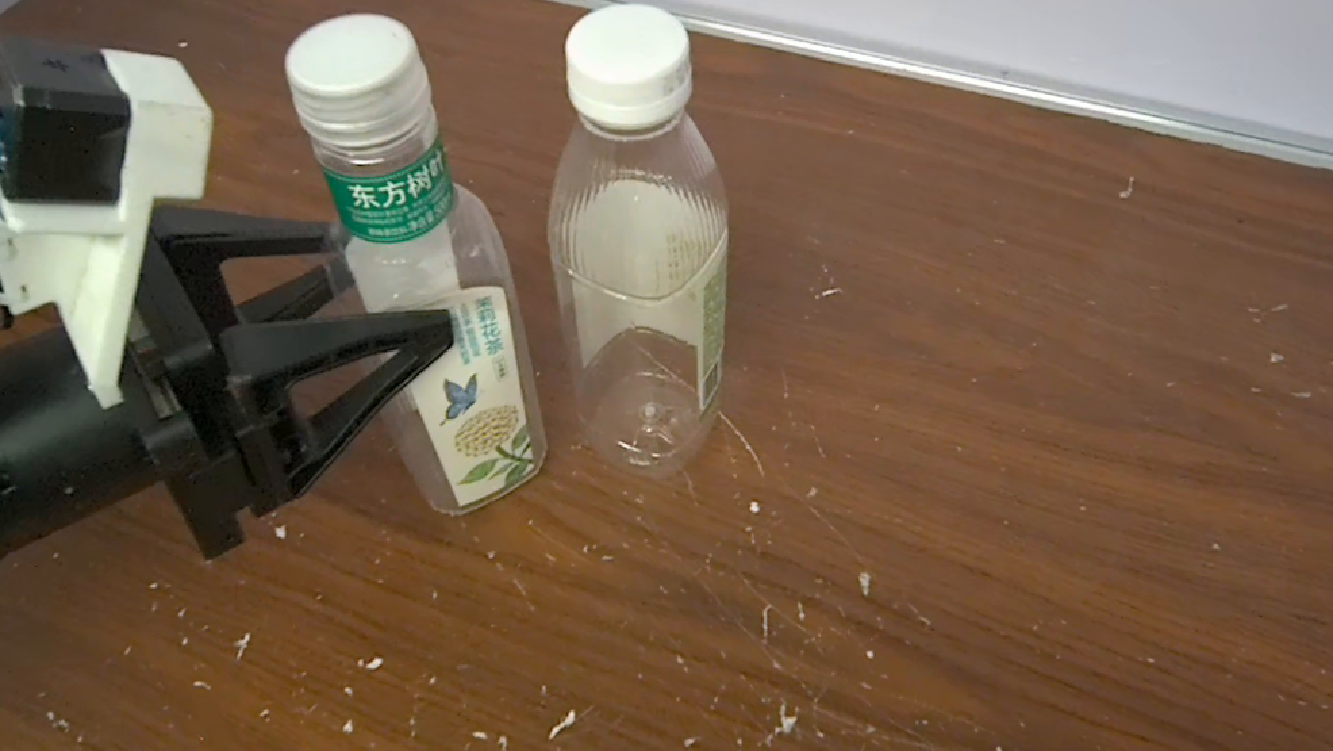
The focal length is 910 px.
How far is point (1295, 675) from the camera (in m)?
0.381
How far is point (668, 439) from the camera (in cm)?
41.6
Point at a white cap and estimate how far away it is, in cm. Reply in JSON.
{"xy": [630, 43], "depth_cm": 30.1}
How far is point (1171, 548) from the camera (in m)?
0.418
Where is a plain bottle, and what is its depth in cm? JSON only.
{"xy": [640, 190], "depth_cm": 31.6}
